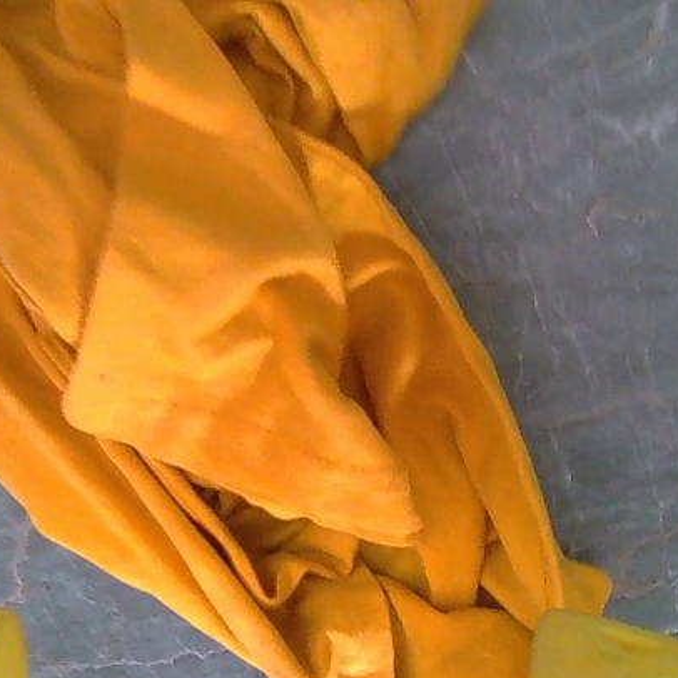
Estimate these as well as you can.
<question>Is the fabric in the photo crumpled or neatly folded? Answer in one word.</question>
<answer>Crumpled</answer>
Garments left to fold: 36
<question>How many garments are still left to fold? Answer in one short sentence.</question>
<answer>There are 36 garments left to fold.</answer>
<question>What's the spacing between the jaw tips and the bright orange t-shirt near (x=221, y=368)? No need to be exact.</question>
<answer>Approx. 12 cm.</answer>
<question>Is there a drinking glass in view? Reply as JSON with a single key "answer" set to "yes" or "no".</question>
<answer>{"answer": "no"}</answer>
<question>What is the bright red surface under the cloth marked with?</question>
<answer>The surface is grey rather than red, and it is marked with thin, pale lines.</answer>
